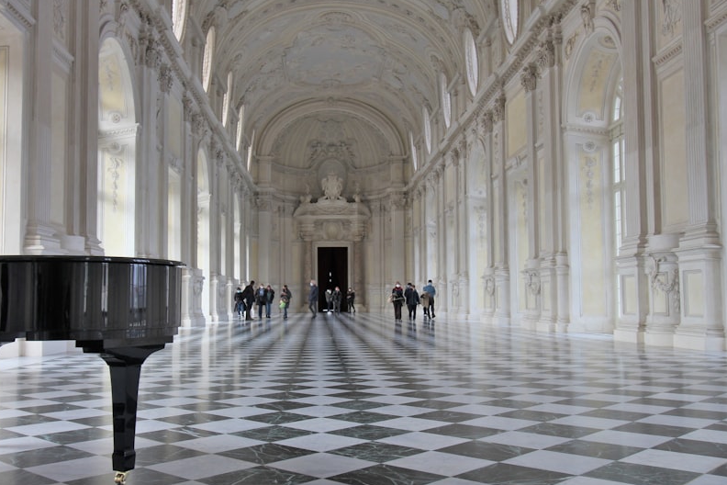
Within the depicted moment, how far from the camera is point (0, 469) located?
8.88 feet

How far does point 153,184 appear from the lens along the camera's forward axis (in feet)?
46.0

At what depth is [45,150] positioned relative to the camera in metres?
8.69

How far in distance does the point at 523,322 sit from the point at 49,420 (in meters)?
13.0

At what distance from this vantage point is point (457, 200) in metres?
23.5

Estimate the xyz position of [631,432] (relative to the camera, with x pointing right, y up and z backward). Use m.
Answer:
(1.32, -0.94, -3.42)

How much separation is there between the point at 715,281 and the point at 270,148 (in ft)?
93.7

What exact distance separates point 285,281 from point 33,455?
32351 mm

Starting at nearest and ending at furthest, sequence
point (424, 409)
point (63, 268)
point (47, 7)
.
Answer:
1. point (63, 268)
2. point (424, 409)
3. point (47, 7)

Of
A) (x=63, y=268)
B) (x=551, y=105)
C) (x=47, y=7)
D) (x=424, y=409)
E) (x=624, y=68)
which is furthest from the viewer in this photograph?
(x=551, y=105)

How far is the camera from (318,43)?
1085 inches

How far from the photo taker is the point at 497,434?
11.2 ft

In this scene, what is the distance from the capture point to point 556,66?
14.0 meters

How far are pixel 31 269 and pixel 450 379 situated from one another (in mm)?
3906

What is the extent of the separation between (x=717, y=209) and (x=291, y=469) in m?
7.66

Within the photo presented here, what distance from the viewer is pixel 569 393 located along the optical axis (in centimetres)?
485

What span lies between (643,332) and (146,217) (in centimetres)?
919

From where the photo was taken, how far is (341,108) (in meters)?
34.3

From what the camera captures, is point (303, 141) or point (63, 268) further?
point (303, 141)

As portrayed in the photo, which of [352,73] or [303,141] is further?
[303,141]

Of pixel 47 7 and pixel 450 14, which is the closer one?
pixel 47 7

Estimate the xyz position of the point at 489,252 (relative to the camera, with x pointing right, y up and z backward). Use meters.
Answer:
(3.50, -0.27, -19.28)

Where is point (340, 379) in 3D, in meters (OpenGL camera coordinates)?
(-0.20, -1.17, -5.84)
